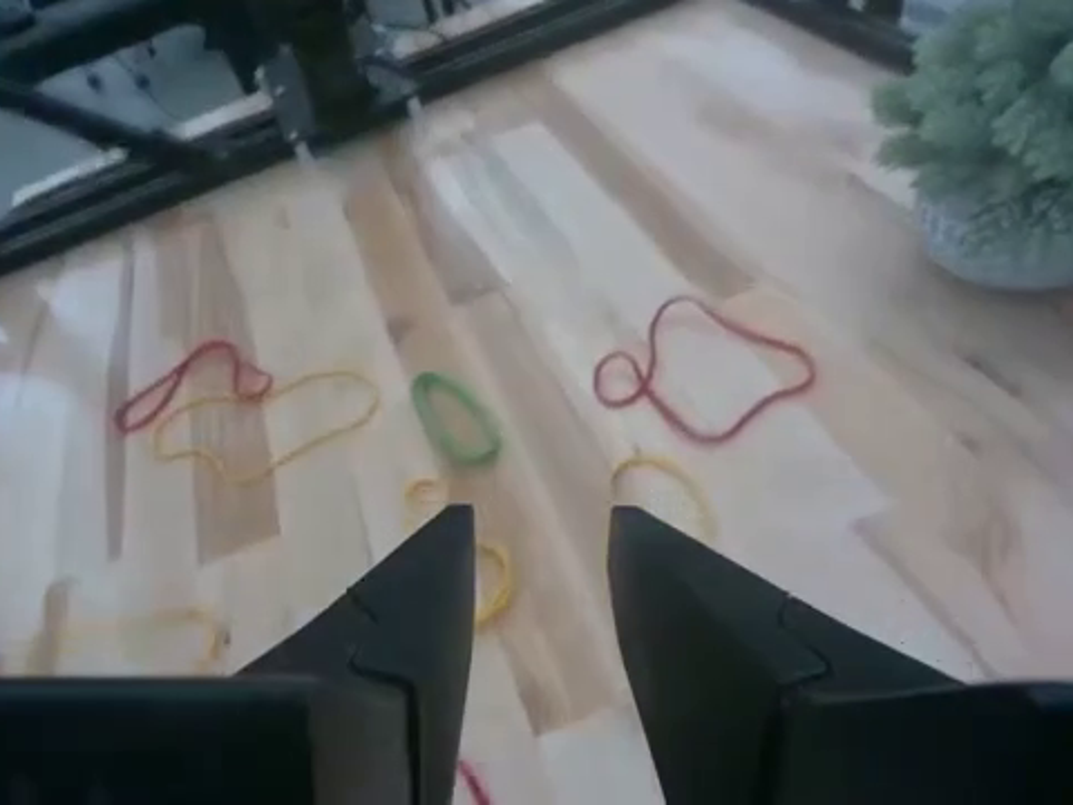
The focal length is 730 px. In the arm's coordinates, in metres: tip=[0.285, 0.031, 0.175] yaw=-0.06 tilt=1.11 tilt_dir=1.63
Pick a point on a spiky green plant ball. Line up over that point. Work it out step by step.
Spiky green plant ball: pixel (1036, 112)
Going straight down, the gripper lands: below the image
Gap right in the image: about 0.193 m
Gap up in the image: about 0.214 m
Image right, in the arm's axes = (cos(yaw), sin(yaw)) = (cos(-0.06), sin(-0.06)) = (0.998, -0.060)
Image up, in the arm's axes = (-sin(yaw), cos(yaw)) = (0.060, 0.998)
Move = gap right * image right + gap up * image up = 0.193 * (0.998, -0.060) + 0.214 * (0.060, 0.998) = (0.205, 0.202) m
Goal = tip + move = (0.285, 0.031) + (0.205, 0.202) = (0.490, 0.233) m
Length of the move = sqrt(0.205^2 + 0.202^2) = 0.288 m
Already lined up (within 0.02 m)? 0.288 >= 0.02, so no
